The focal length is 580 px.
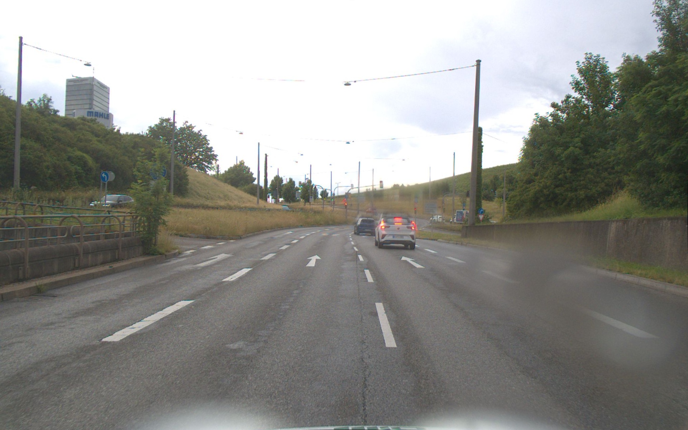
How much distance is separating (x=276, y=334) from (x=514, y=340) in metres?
2.89

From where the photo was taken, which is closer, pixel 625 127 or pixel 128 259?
pixel 128 259

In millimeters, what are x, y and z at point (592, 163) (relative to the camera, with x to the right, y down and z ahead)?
(12597, -2356, 30032)

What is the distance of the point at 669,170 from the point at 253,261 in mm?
12690

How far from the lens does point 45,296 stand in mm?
10540

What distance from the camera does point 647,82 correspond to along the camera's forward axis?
61.7 ft

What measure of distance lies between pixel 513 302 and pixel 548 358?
3768mm

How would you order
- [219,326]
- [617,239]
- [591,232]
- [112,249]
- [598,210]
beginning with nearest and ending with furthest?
[219,326], [112,249], [617,239], [591,232], [598,210]

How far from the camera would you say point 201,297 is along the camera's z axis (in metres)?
10.3

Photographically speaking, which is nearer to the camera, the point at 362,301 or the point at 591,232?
the point at 362,301

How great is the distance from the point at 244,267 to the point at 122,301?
5810 millimetres

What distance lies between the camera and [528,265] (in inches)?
682

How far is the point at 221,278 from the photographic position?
520 inches

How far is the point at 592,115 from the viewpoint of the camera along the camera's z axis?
35.8 metres

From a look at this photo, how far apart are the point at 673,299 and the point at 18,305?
11199 mm

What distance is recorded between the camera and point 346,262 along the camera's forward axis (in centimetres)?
1746

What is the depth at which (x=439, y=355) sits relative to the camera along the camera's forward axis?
612 centimetres

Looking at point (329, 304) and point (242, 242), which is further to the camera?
point (242, 242)

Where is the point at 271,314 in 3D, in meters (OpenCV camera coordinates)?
(-1.14, 1.45, 8.49)

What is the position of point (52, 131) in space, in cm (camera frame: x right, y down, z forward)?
(-2938, -757, 5728)

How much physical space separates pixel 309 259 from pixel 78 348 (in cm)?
1247

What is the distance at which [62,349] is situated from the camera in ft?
20.7

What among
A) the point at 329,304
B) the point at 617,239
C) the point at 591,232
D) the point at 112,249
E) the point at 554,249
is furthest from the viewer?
the point at 554,249
